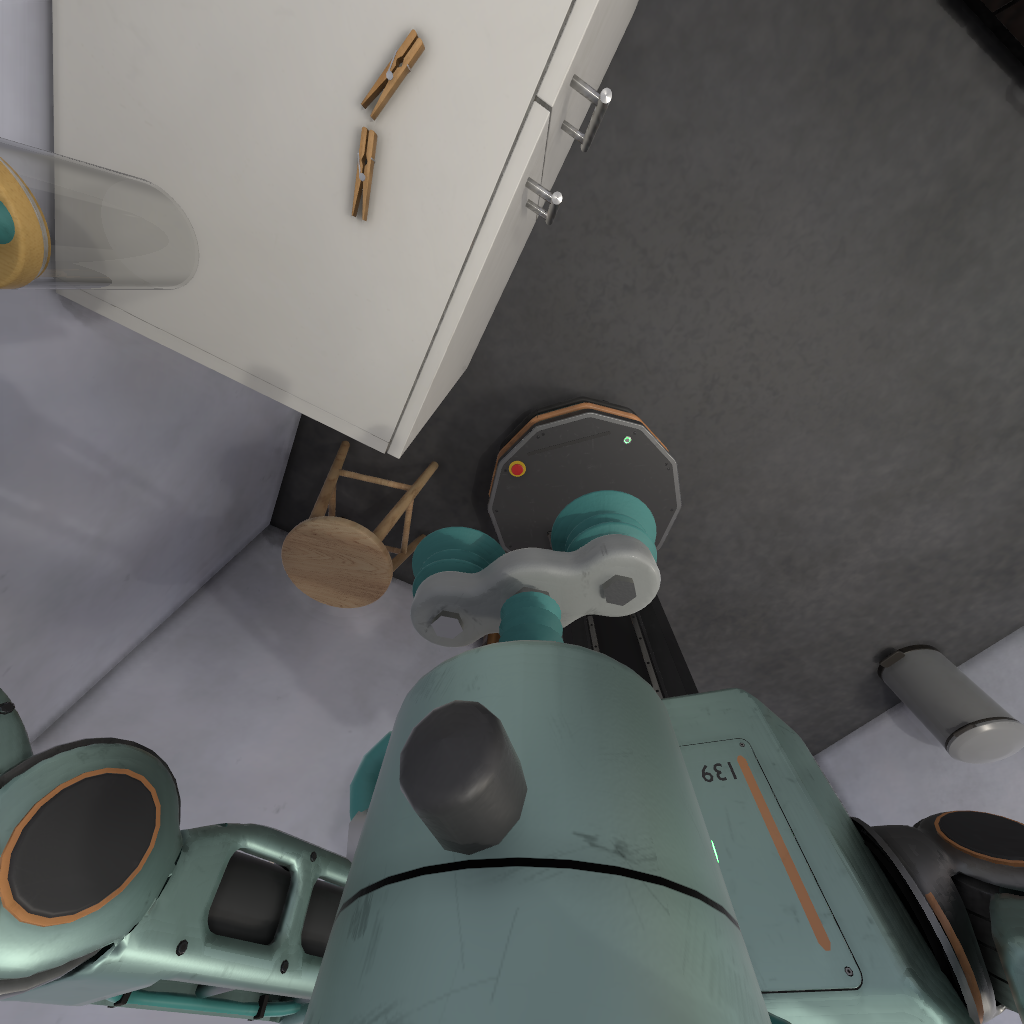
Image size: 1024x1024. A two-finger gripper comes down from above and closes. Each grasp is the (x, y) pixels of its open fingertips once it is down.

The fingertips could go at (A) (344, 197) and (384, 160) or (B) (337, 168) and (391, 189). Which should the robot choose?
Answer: B

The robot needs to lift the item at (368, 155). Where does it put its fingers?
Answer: [[345, 168], [383, 183]]

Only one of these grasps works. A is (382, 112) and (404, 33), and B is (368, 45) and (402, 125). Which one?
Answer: B

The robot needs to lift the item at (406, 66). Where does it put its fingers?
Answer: [[375, 53], [408, 98]]

